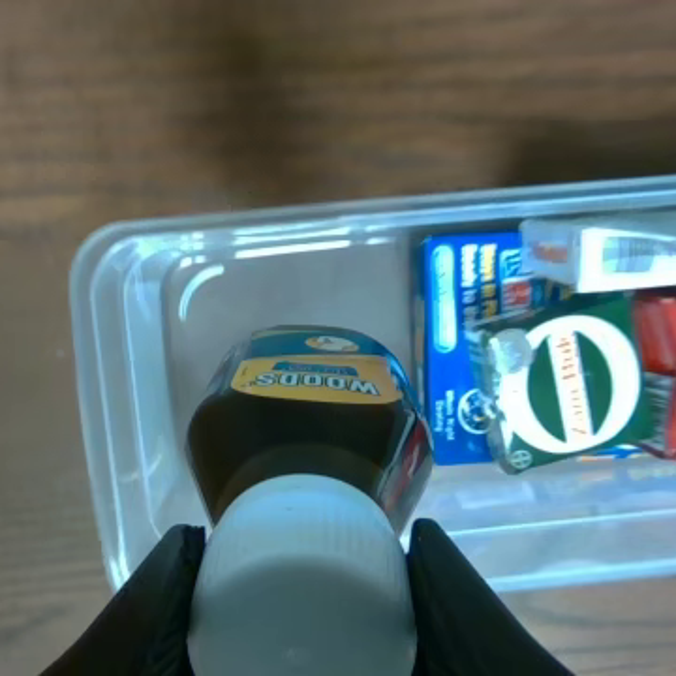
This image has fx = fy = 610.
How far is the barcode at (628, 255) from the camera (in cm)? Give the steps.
Actual span ≈ 2.1 cm
Endpoints: (603, 255), (669, 255)
Apparent span = 669 − 603 = 66 px
Depth = focal length × actual span ÷ apparent span = 610 × 2.1 ÷ 66 = 19.4 cm
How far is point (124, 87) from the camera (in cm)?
27.5
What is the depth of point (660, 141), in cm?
28.5
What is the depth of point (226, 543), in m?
0.08
